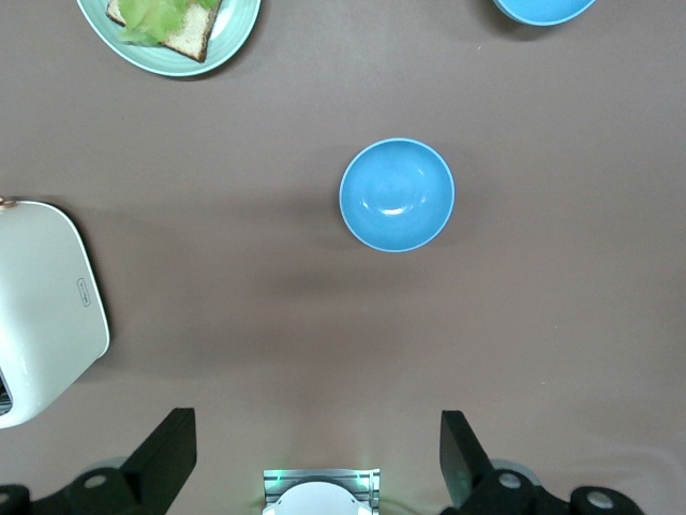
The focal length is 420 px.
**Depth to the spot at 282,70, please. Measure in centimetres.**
I'd say 48.4 cm.

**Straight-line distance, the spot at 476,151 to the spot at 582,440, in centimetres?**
~52.4 cm

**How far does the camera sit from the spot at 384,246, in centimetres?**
Its depth is about 52.4 cm.

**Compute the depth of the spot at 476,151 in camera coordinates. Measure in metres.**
Its depth is about 0.521 m.

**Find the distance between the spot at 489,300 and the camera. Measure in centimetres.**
Roughly 59.5 cm.

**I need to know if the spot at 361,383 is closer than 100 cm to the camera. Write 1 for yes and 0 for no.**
1

